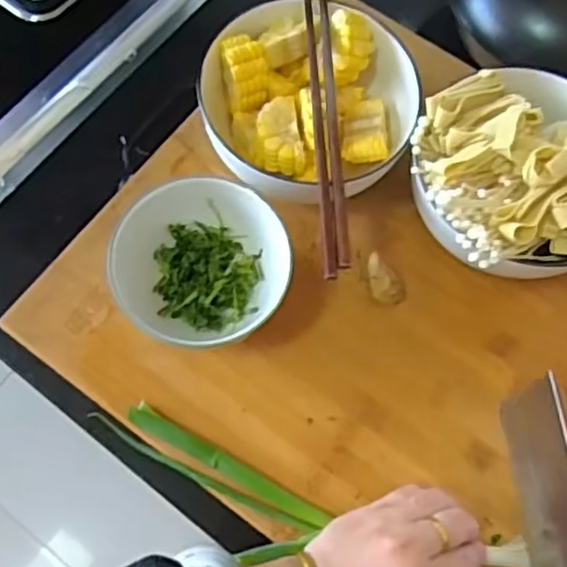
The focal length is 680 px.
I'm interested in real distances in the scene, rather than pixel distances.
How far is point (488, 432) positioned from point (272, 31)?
313mm

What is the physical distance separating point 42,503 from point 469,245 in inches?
45.82

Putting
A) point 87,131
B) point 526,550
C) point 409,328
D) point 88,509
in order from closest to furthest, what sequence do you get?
point 526,550
point 409,328
point 87,131
point 88,509

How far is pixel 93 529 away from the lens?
4.511ft

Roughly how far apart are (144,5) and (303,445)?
1.303 feet

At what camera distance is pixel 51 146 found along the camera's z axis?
1.761 feet

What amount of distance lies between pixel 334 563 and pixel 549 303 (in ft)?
0.79

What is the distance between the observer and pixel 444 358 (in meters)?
0.47

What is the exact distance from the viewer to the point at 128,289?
1.410ft

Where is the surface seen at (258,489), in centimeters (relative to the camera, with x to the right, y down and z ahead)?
(-1.6, 13.0, 43.4)

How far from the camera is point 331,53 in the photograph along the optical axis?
1.511 feet

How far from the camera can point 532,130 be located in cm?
42.9

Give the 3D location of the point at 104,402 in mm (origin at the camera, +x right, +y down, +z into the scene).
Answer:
(-118, 79, 451)

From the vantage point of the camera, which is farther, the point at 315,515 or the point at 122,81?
the point at 122,81

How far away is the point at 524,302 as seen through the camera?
0.49m

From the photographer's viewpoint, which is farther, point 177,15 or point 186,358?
point 177,15

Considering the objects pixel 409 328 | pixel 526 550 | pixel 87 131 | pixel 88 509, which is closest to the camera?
pixel 526 550

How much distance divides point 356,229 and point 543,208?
13.3 centimetres

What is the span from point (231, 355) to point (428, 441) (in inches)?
5.65

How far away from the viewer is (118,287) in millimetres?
417

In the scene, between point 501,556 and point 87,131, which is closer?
point 501,556

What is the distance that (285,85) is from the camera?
18.73 inches

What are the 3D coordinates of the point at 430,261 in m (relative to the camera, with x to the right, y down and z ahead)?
(0.107, -0.016, 0.499)
